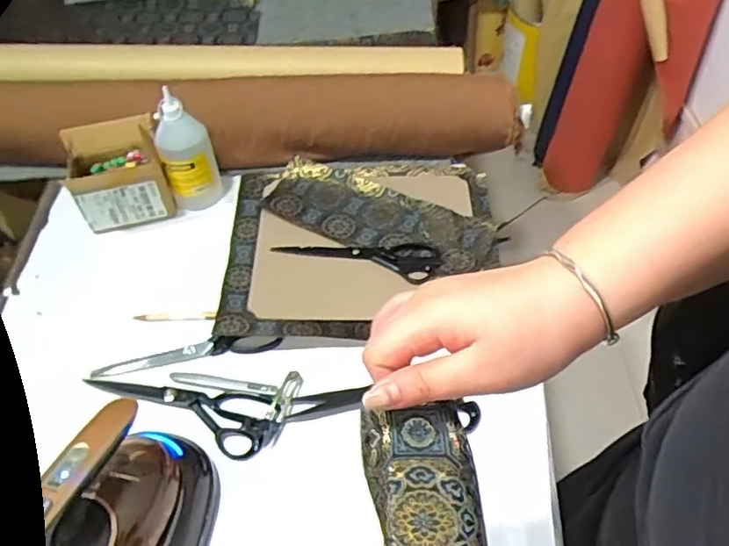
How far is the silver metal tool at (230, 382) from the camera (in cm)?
73.9
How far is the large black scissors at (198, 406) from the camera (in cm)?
72.4
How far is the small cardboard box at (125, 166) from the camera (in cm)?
88.1
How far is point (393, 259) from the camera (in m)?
0.862
